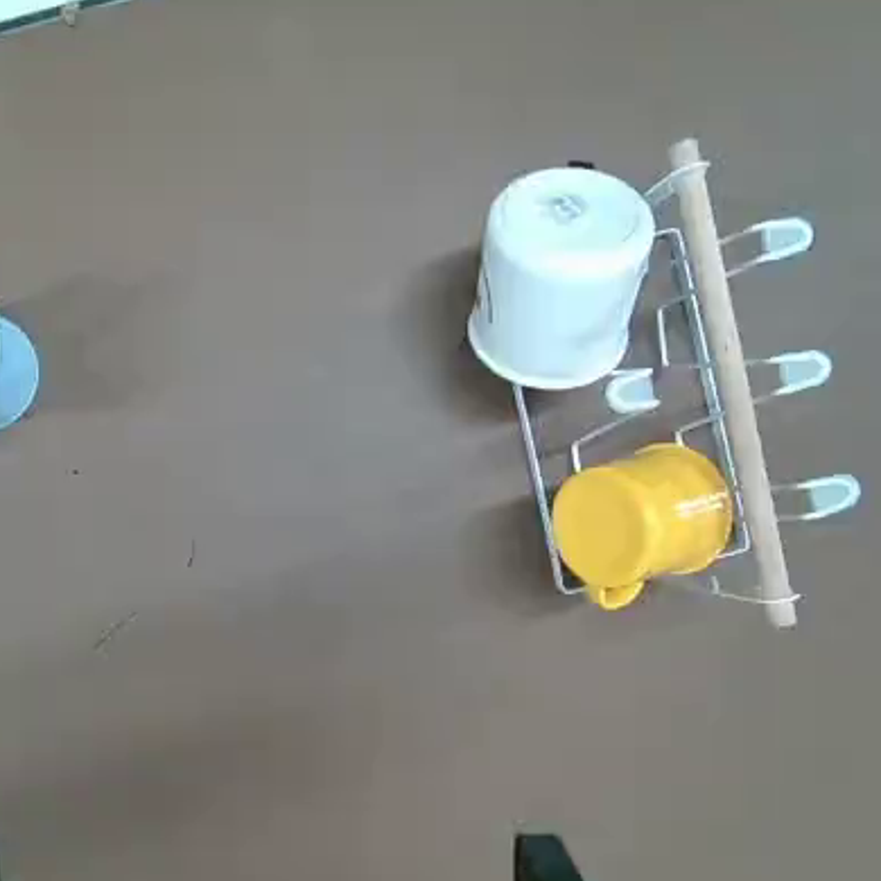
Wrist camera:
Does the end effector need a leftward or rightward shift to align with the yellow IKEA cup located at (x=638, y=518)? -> right
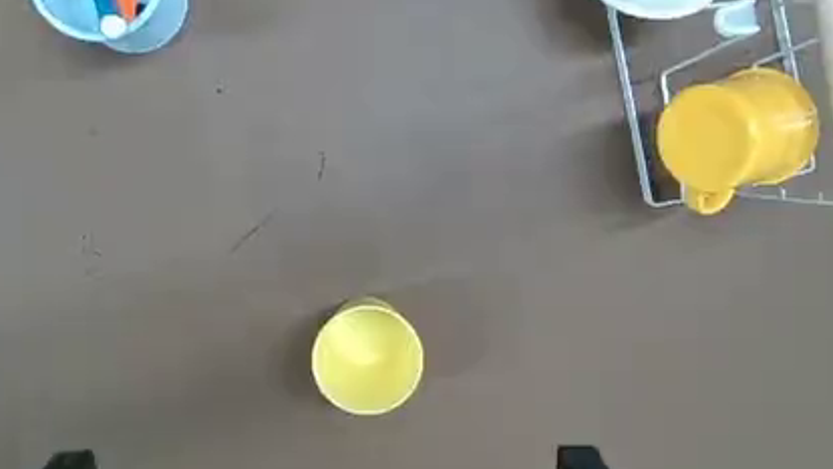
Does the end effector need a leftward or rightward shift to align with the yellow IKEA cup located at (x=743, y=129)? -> right
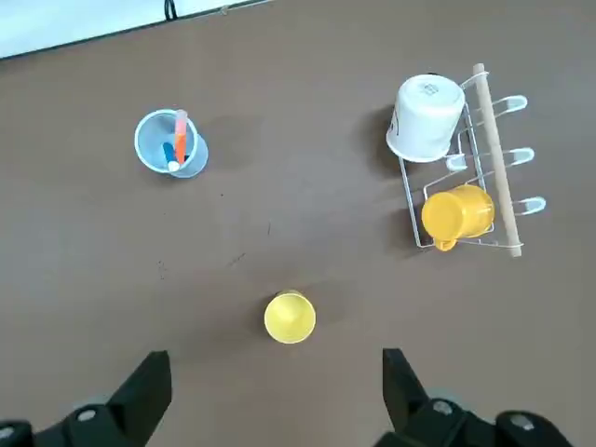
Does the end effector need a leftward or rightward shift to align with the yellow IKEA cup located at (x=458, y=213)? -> right
